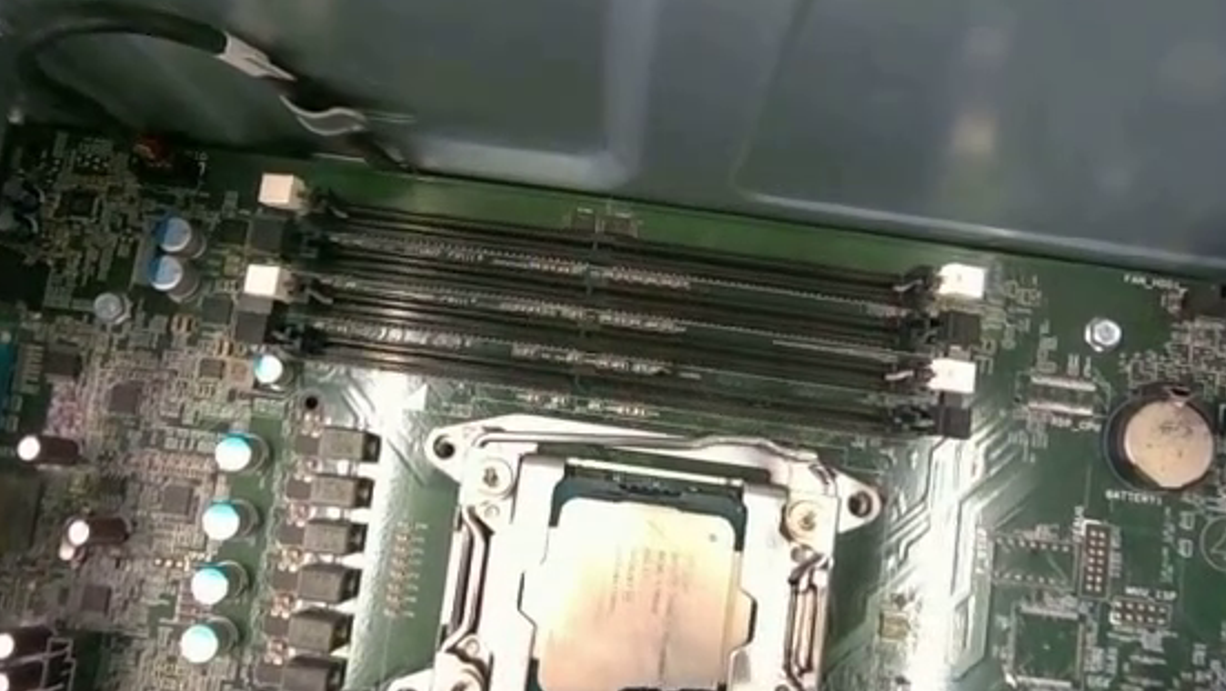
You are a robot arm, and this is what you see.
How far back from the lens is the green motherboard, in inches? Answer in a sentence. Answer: The green motherboard lies at roughly 7.8 inches from the camera.
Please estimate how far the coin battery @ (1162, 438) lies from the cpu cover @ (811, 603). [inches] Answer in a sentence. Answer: Between the coin battery and the cpu cover, the distance is 3.4 inches.
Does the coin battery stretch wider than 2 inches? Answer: nope
